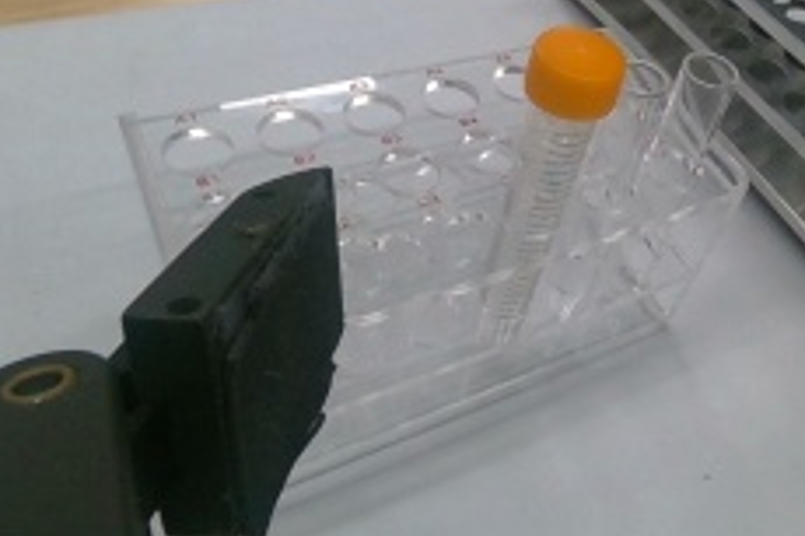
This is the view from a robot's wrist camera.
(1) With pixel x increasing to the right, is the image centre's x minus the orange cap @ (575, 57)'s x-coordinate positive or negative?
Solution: negative
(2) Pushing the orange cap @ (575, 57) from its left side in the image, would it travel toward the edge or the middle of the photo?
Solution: the edge
